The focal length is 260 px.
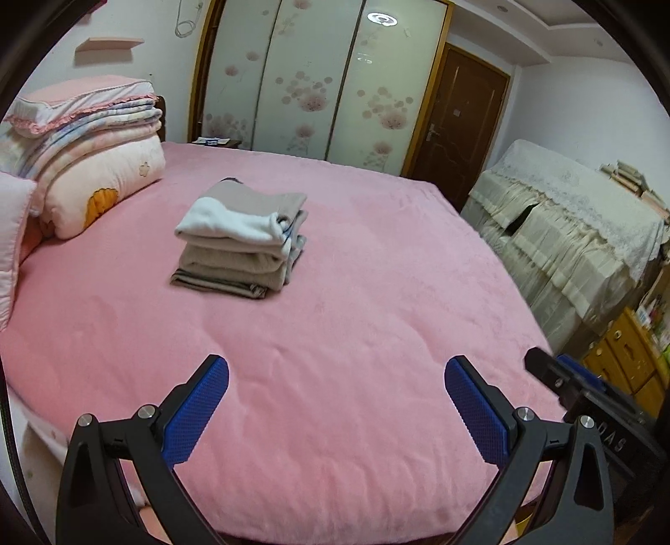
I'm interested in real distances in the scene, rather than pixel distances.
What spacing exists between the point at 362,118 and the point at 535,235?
1662mm

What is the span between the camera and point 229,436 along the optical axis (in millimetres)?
287

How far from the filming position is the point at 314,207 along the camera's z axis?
921 mm

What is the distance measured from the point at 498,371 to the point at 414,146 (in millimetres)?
2154

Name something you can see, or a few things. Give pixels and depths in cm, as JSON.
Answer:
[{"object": "wardrobe", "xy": [318, 84], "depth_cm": 171.5}, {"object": "pink bed", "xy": [356, 336], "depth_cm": 47.8}]

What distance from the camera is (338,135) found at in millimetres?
2015

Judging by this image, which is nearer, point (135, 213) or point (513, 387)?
point (513, 387)

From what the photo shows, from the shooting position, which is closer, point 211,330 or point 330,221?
point 211,330

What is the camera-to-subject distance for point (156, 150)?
79.4 centimetres

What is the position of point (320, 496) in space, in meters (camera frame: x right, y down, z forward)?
(-0.018, 0.272, 0.248)

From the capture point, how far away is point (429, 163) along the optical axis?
2.661m

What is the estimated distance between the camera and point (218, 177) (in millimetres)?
1060

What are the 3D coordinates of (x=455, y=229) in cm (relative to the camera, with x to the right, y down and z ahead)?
(52.5, -23.4, 101.1)

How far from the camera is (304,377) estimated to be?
389mm

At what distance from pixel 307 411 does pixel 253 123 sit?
94.78 inches

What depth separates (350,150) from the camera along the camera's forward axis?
2.095 m

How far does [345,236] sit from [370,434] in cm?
57.6

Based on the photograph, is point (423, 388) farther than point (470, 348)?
No
